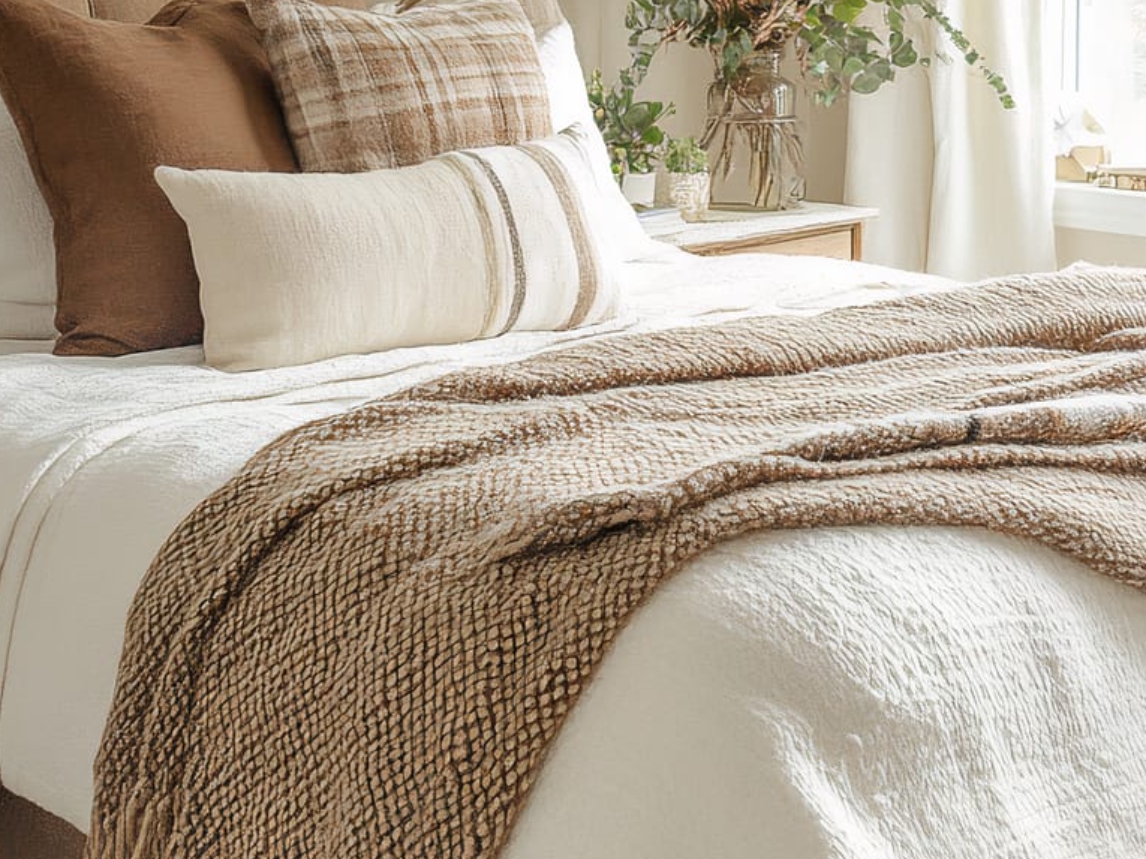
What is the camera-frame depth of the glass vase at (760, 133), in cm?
417.6
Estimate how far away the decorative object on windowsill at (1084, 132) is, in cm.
441.4
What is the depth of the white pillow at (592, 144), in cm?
331.8
